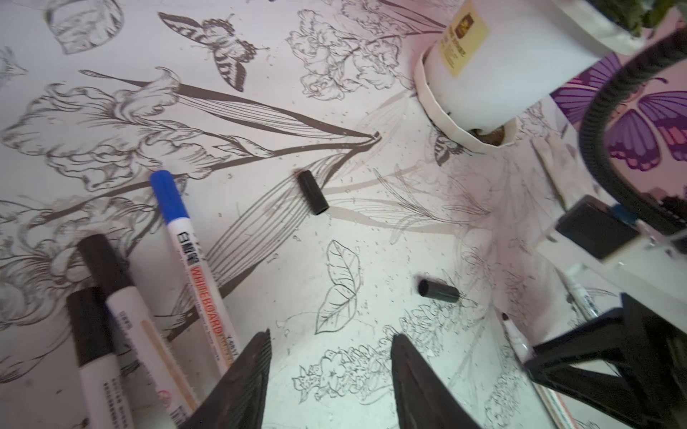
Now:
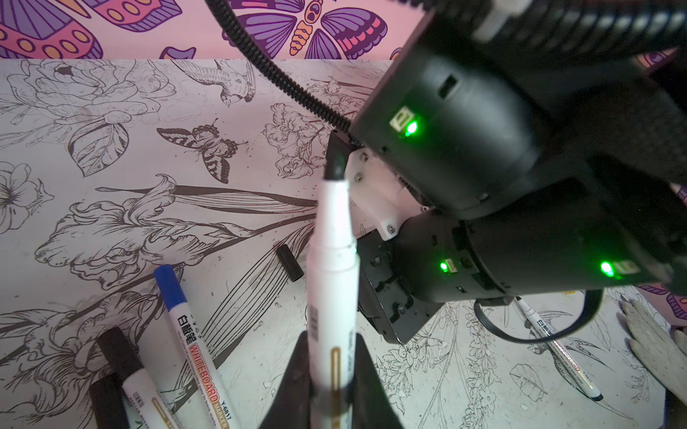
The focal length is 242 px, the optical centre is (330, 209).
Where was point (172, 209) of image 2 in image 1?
[174, 111]
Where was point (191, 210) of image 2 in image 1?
[197, 115]
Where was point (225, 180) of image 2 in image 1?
[240, 88]
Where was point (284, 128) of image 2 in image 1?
[313, 40]
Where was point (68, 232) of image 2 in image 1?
[45, 117]
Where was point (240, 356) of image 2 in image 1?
[251, 289]
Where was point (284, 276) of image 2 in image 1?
[306, 208]
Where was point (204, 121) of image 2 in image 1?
[217, 14]
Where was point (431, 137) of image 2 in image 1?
moved
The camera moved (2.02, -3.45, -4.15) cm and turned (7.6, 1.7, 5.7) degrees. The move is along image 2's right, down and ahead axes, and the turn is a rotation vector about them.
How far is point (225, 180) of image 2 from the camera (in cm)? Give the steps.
Match in image 1: (240, 88)
Lens distortion: small, but non-square pixels can throw off triangulation
Depth by eye ≈ 26.9 cm
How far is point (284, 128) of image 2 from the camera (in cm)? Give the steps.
Match in image 1: (313, 40)
Lens distortion: small, but non-square pixels can throw off triangulation
Depth by eye ≈ 34.0 cm
